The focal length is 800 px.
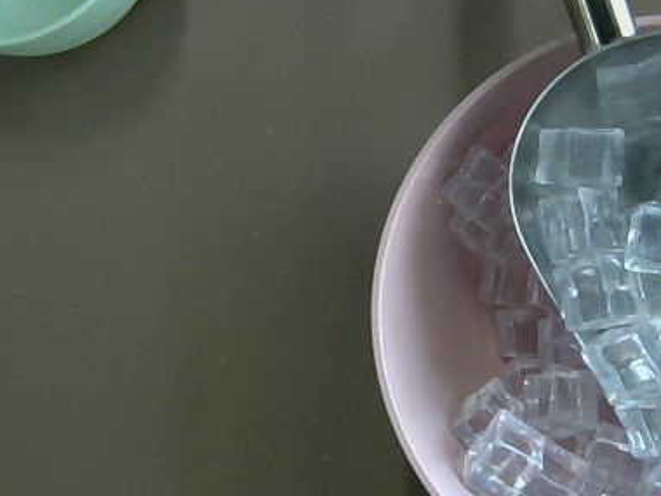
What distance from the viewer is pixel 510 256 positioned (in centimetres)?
32.3

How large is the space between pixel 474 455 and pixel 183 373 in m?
0.158

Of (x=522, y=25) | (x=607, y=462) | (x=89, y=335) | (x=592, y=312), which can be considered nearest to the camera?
(x=592, y=312)

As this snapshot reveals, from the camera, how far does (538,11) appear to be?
0.374m

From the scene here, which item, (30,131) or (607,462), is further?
(30,131)

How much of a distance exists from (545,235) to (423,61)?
0.467 feet

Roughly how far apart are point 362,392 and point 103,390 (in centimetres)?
12.6

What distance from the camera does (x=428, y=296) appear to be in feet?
1.010

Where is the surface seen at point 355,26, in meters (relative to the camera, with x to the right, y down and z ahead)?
(0.012, -0.107, 0.393)

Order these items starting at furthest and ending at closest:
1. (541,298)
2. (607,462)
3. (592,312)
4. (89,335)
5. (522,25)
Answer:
(89,335) → (522,25) → (541,298) → (607,462) → (592,312)

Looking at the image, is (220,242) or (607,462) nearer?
(607,462)

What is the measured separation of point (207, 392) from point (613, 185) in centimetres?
21.2

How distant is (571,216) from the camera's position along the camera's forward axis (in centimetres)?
27.1

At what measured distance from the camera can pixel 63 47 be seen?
1.272 feet

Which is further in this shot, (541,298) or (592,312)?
(541,298)

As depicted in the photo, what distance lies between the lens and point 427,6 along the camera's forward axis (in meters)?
0.386

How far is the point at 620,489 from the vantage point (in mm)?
282

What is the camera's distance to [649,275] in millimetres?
261

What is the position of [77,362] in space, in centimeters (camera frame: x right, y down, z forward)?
(-12.1, 5.6, 40.1)

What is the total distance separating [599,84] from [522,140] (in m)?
0.032

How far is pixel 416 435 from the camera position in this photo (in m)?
0.271

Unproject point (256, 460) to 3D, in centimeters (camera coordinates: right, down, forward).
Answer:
(-3.4, 9.8, 37.4)

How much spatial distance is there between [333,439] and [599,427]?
0.128 m
